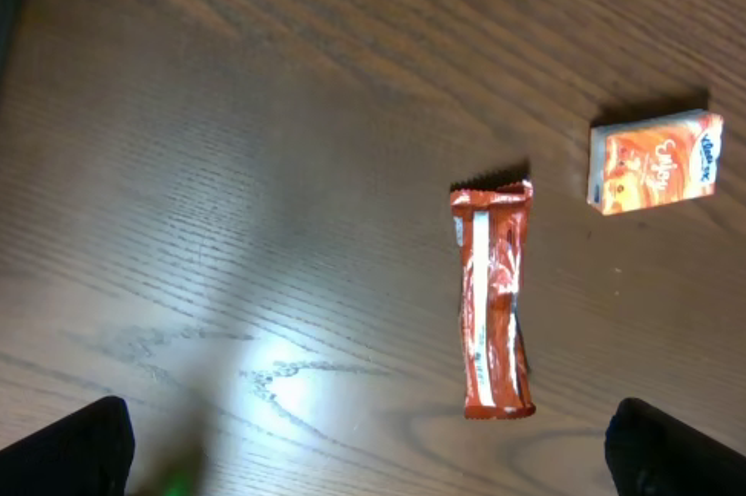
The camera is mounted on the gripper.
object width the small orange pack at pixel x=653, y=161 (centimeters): 5.4
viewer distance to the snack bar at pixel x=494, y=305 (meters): 0.338
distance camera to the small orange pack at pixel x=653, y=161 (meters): 0.298
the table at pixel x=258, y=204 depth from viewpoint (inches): 12.4
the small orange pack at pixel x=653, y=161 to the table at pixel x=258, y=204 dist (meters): 0.243
